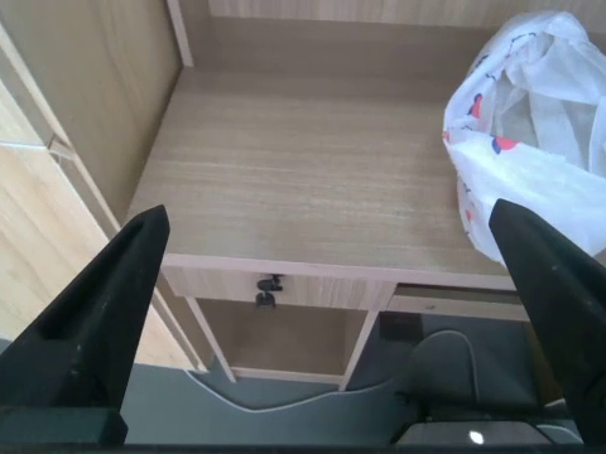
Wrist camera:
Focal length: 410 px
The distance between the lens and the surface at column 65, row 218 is 18.8 inches.
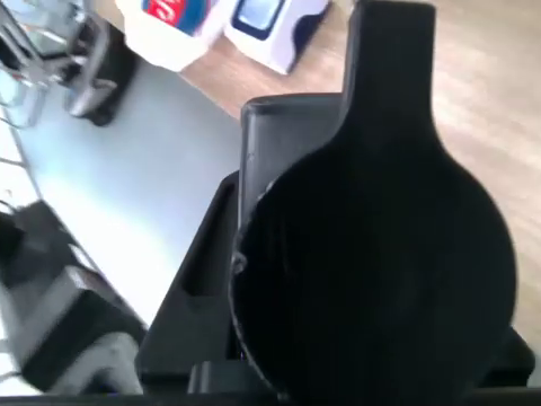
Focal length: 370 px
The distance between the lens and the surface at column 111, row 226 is 78.3 inches.
